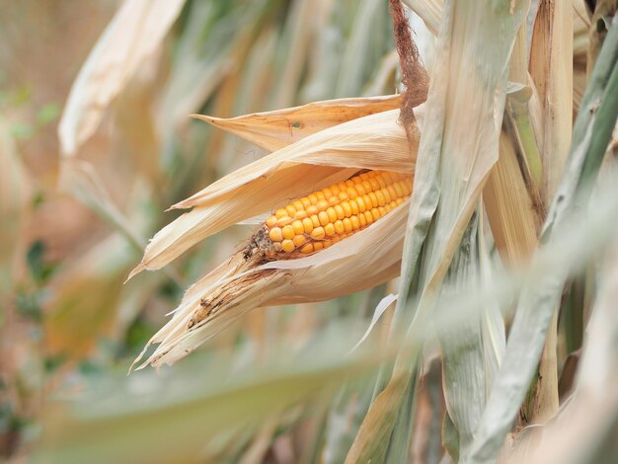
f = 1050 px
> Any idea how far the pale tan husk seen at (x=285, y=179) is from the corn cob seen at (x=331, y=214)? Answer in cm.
5.1
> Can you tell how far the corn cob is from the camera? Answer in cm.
67.6
